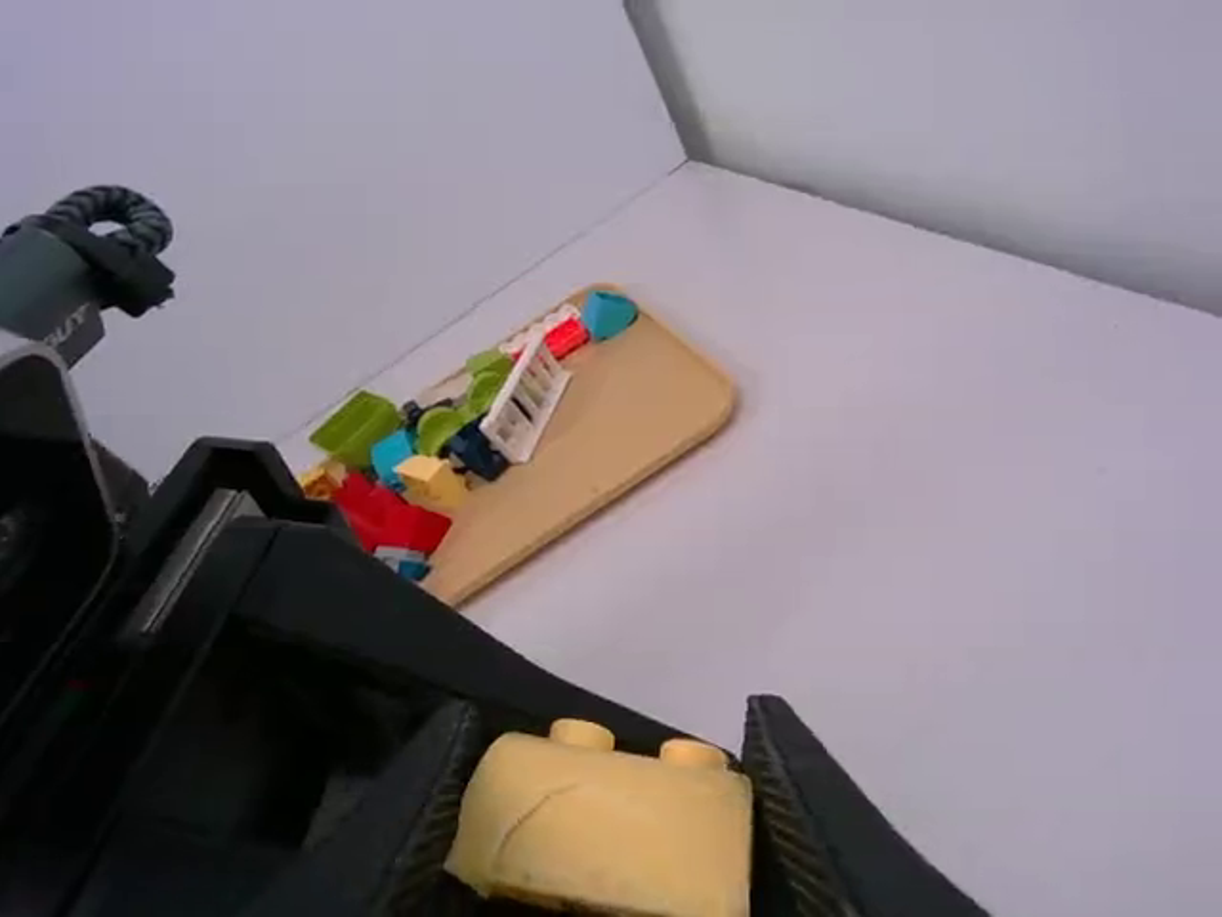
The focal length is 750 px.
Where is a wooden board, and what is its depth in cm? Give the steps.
Position in the image: (659, 402)
Edge pixels: (453, 525), (704, 356)
Apparent span = √((704 - 453)² + (525 - 356)²) = 303 px
Actual span ≈ 21.1 cm
Distance = focal length × actual span / apparent span = 750 × 21.1 / 303 = 52.2 cm
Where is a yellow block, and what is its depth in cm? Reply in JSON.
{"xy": [610, 831], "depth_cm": 8.1}
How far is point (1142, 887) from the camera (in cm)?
22.7
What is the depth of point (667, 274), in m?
0.647
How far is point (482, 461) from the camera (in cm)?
52.7
